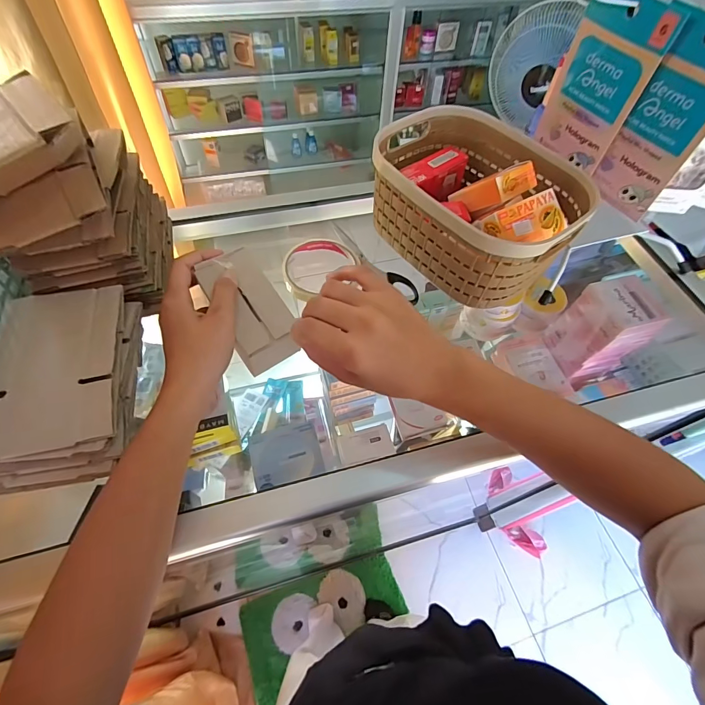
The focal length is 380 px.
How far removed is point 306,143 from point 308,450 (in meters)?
1.671

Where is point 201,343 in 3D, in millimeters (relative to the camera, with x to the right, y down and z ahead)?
(-119, -7, 299)

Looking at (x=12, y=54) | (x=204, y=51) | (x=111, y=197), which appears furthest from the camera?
(x=204, y=51)

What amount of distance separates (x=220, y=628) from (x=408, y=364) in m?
1.195

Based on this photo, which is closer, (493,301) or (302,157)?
(493,301)

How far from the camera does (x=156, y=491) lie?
10.12 inches

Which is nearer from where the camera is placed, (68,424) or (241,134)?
(68,424)

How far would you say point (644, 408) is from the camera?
642mm

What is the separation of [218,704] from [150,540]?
3.397ft

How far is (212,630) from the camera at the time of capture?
1.070 meters

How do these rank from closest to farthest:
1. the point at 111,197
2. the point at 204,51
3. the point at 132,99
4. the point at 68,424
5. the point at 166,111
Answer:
the point at 68,424, the point at 111,197, the point at 132,99, the point at 204,51, the point at 166,111

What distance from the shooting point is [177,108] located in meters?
1.579

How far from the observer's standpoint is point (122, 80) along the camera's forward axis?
103.4 centimetres

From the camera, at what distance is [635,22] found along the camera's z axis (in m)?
0.291

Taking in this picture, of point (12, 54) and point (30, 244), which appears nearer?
point (30, 244)

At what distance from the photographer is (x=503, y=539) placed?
1.233 m

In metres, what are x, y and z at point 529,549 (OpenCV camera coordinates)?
(0.556, 0.617, 1.196)

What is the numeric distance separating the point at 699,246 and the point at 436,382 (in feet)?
2.663

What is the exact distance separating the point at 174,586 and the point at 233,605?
26.3 cm

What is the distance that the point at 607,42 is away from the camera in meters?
0.309

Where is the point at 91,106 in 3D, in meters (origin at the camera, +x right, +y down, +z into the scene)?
(-0.581, -0.547, 0.849)

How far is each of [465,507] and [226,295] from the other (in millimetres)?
1207

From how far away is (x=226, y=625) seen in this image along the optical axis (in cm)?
108.5
